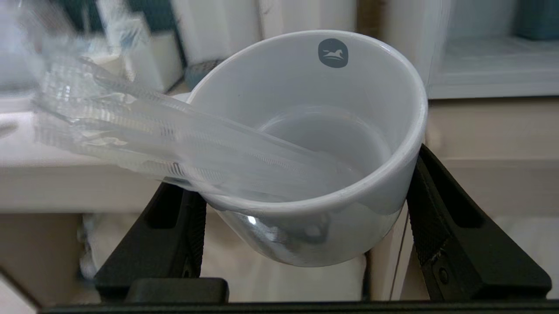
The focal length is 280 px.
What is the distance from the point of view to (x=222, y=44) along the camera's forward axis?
0.628 m

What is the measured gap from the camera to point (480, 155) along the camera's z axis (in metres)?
0.332

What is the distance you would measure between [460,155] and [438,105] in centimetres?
12.9

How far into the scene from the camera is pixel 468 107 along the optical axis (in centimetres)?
42.2

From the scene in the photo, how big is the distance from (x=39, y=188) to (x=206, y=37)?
426 mm

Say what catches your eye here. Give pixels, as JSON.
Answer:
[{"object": "clear plastic wrapper", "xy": [143, 131]}, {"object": "cup", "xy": [315, 143]}]

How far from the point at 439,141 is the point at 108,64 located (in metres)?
0.565

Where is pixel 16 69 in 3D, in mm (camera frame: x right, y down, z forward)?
(-651, -215, 693)

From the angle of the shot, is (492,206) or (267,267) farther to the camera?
(267,267)

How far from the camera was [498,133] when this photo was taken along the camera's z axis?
1.192 ft

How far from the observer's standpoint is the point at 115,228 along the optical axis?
724 mm

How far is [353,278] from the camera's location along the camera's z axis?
64.3cm

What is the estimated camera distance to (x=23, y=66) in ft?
2.262

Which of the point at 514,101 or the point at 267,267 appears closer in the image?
the point at 514,101

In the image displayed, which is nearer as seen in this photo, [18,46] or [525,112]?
[525,112]

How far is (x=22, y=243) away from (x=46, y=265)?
9.6 cm

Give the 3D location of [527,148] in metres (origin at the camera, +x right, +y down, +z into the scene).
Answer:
(0.298, -0.010, 0.336)

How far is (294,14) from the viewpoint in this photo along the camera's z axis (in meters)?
0.550
